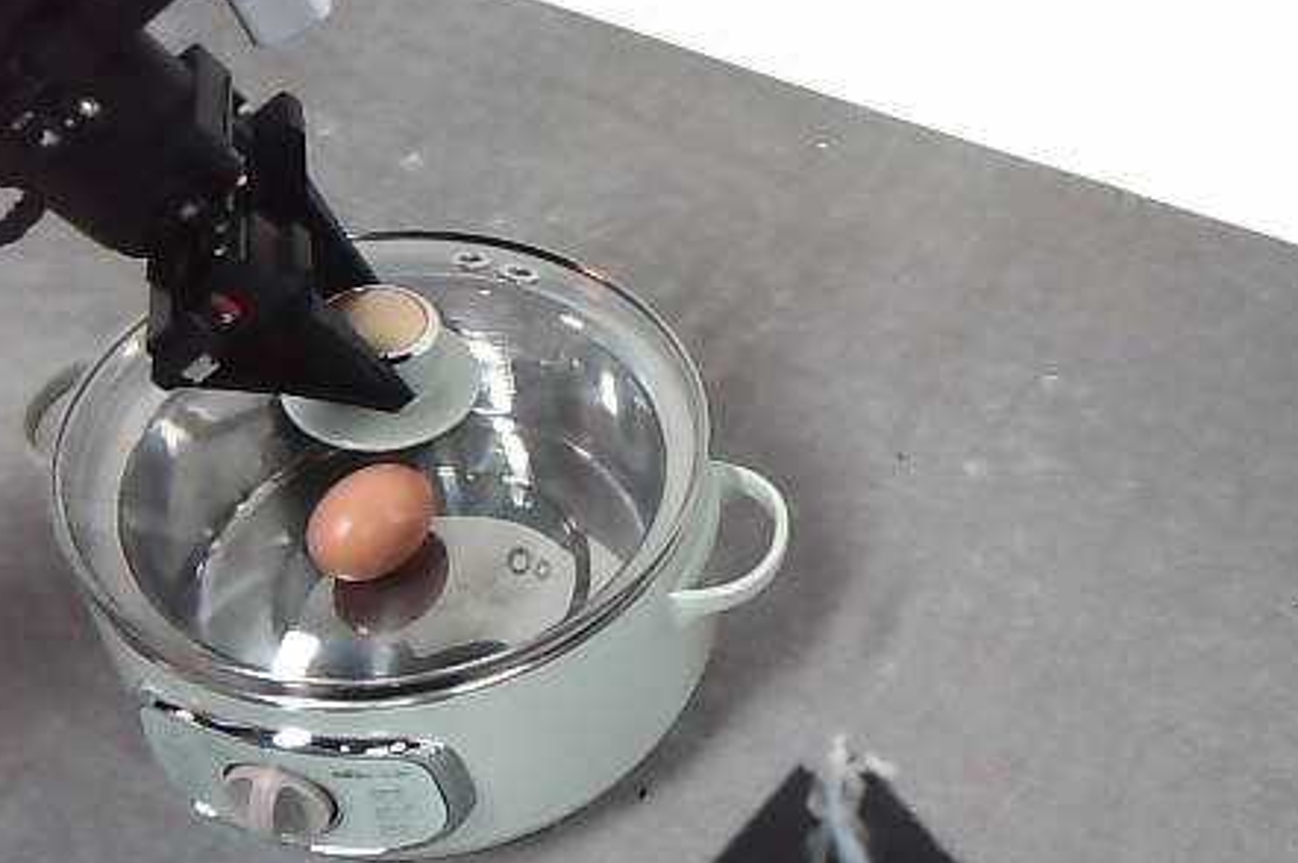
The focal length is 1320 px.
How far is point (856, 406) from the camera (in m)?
0.725
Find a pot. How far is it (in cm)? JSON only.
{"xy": [447, 705], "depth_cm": 45.2}
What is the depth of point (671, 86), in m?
0.886
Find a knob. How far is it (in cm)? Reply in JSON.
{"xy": [277, 802], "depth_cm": 46.3}
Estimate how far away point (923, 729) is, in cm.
60.8
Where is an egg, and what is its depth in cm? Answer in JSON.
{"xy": [368, 523], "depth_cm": 53.4}
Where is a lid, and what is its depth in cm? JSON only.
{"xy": [186, 488], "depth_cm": 53.6}
